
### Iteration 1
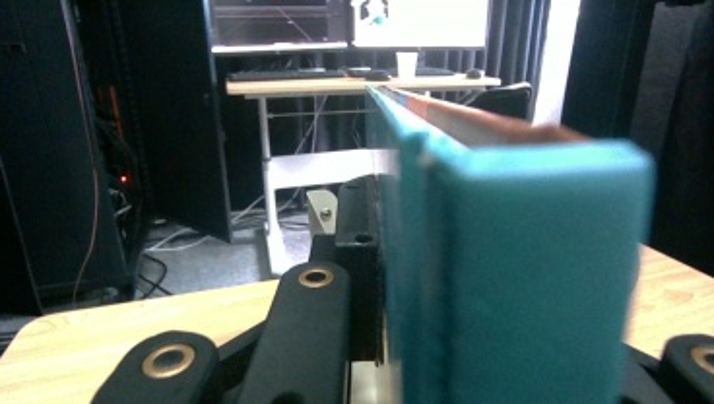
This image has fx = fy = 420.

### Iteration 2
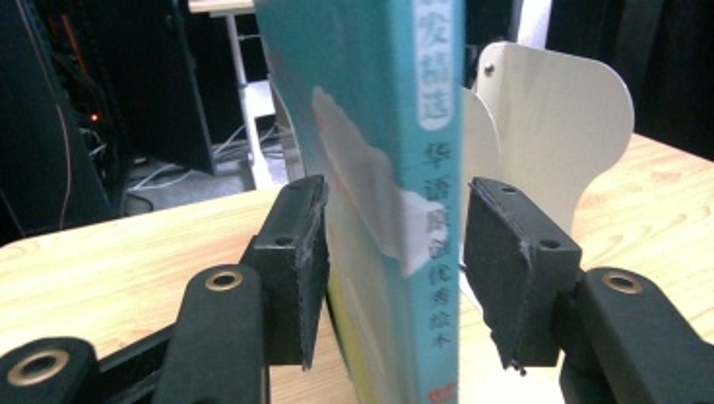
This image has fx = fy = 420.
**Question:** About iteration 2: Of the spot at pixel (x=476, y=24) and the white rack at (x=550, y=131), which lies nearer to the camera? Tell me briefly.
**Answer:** The white rack at (x=550, y=131) is closest.

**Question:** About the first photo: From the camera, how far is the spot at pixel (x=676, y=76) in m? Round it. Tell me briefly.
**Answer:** Somewhere near 1.3 m.

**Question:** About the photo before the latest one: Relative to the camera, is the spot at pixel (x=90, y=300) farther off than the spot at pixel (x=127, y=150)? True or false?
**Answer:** False.

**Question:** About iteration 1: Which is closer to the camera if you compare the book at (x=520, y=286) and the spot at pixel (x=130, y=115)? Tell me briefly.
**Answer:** Looks like the book at (x=520, y=286).

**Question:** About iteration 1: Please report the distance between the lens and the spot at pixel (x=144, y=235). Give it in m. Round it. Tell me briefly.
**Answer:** 1.8 m from the camera.

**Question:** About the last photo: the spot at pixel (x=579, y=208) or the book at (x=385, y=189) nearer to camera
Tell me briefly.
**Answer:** It's the book at (x=385, y=189).

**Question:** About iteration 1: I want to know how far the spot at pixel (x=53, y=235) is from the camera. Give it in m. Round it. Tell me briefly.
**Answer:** The depth is 1.3 m.

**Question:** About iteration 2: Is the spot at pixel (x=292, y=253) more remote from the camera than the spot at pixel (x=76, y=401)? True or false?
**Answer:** True.

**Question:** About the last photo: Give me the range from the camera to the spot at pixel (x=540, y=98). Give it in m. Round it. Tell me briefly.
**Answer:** It's roughly 0.3 m from the lens.

